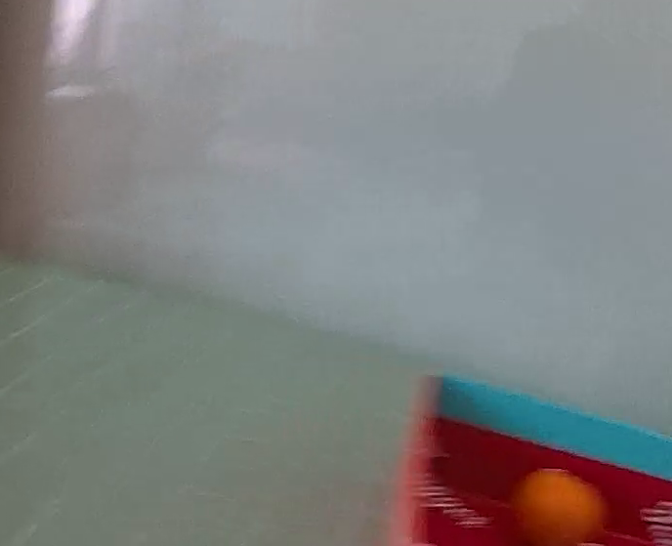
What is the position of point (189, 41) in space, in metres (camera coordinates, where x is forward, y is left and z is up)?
(0.528, 0.105, 0.179)

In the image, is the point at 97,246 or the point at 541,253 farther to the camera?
the point at 97,246

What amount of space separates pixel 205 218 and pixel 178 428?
9.53 inches

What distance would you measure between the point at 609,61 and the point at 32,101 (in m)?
0.444

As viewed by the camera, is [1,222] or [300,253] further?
[1,222]

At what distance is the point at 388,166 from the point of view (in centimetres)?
52.0

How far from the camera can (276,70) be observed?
52.1 centimetres

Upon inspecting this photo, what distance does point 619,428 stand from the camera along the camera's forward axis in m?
0.323

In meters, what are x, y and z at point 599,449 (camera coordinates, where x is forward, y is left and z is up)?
(0.326, -0.127, -0.079)

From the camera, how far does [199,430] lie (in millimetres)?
347

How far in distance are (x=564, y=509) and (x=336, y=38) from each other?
35.8 cm

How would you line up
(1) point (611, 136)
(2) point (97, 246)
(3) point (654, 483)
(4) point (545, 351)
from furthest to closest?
(2) point (97, 246), (4) point (545, 351), (1) point (611, 136), (3) point (654, 483)

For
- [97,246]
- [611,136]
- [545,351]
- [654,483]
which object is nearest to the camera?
[654,483]

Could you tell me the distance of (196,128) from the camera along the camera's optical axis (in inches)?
21.30

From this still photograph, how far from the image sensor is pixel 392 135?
51.5 centimetres

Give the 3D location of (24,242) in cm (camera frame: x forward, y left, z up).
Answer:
(58.9, 26.4, 3.4)

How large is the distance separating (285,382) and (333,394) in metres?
0.029

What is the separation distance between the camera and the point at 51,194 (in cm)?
57.5

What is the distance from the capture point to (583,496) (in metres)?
0.295

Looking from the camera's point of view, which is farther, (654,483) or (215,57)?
(215,57)

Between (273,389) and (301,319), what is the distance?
147 mm

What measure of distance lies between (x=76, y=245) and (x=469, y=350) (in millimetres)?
325

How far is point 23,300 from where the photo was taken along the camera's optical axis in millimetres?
464
